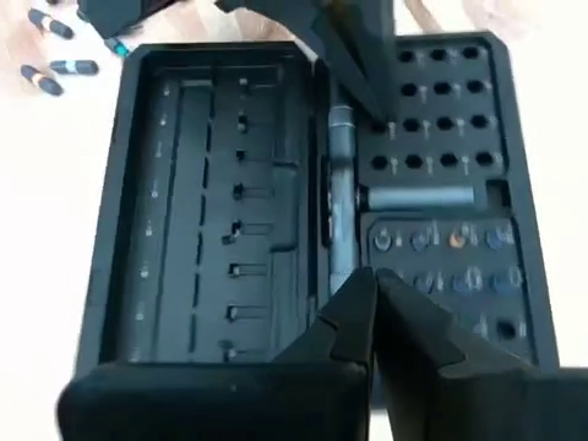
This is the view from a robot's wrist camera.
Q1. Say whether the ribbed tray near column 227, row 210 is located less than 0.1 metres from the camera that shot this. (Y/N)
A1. N

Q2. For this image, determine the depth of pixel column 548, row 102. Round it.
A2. 0.19 metres

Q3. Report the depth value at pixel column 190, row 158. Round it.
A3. 0.19 metres

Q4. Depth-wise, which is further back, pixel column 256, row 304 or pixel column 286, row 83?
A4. pixel column 286, row 83

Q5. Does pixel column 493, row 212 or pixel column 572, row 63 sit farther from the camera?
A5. pixel column 572, row 63

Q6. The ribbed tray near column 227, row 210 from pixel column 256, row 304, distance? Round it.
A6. 0.04 metres

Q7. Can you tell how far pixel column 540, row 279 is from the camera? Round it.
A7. 0.15 metres

